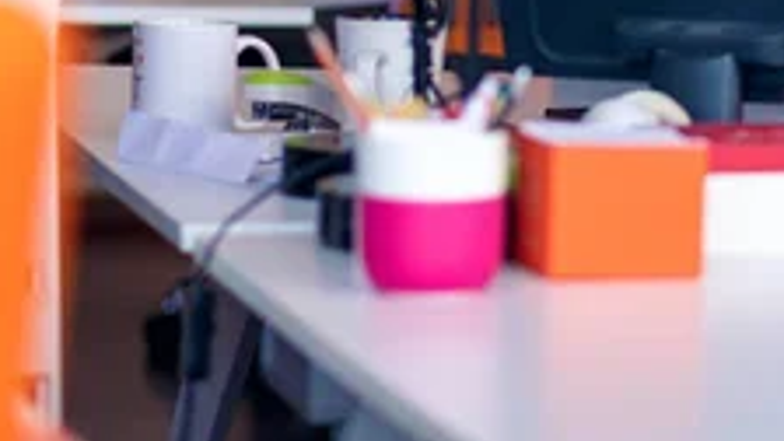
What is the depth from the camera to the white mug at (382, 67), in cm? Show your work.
Edge pixels: (336, 54), (442, 54)
Real size across the line of sight ~ 6.9 cm
Apparent size = 442 - 336 = 106 px
Focal length ~ 4660 px
Distance = focal length * real size / apparent size = 4660 * 6.9 / 106 = 303.3 cm
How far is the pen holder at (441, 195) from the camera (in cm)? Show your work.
Edge pixels: (431, 117), (431, 292)
Real size across the line of sight ~ 9.4 cm
Apparent size = 292 - 117 = 175 px
Distance = focal length * real size / apparent size = 4660 * 9.4 / 175 = 250.3 cm
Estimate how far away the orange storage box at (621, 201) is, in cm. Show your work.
Edge pixels: (511, 201), (705, 201)
Real size across the line of sight ~ 10.6 cm
Apparent size = 705 - 511 = 194 px
Distance = focal length * real size / apparent size = 4660 * 10.6 / 194 = 254.6 cm
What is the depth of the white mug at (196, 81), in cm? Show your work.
Edge pixels: (132, 66), (279, 66)
Real size across the line of sight ~ 9.5 cm
Apparent size = 279 - 132 = 147 px
Distance = focal length * real size / apparent size = 4660 * 9.5 / 147 = 301.2 cm
